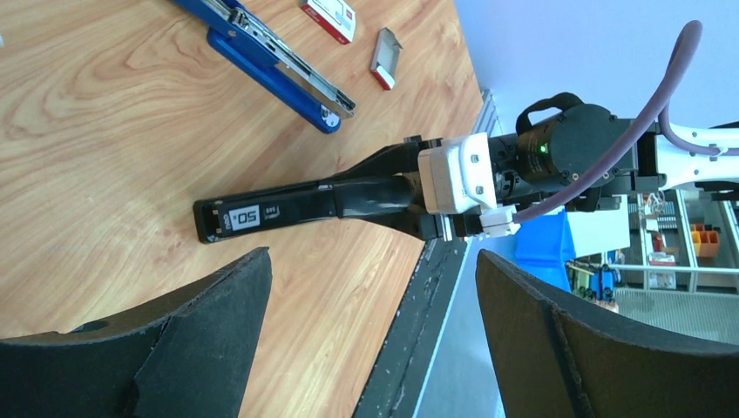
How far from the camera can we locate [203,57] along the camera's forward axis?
28.0cm

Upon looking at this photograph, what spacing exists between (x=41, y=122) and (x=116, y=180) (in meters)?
0.045

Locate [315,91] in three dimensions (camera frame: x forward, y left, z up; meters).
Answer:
(0.341, 0.055, 0.110)

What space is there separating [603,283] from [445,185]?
457.1cm

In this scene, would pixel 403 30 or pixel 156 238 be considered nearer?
pixel 156 238

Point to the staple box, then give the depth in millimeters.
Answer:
[328,17], 384 millimeters

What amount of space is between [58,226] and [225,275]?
0.529 ft

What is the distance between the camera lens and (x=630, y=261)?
13.532 ft

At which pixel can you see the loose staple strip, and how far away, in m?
(384,57), 0.479 m

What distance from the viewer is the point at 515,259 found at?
3.147 feet

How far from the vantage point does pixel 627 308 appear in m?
3.923

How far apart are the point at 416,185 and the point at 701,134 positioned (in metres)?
0.267

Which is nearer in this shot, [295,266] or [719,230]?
[295,266]

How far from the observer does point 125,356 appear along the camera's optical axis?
0.200 feet

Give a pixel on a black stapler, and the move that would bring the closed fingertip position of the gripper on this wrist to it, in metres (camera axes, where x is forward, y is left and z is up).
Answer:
(261, 212), offset (0.125, 0.082, 0.018)

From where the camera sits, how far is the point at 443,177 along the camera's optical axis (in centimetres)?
22.6

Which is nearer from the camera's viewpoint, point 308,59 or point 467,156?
point 467,156

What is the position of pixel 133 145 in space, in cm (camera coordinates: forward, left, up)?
(23.7, 15.4, 4.2)

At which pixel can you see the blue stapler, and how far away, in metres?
(270, 57), 0.298 metres

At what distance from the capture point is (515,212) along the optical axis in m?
0.234

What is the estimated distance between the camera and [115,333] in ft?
0.222
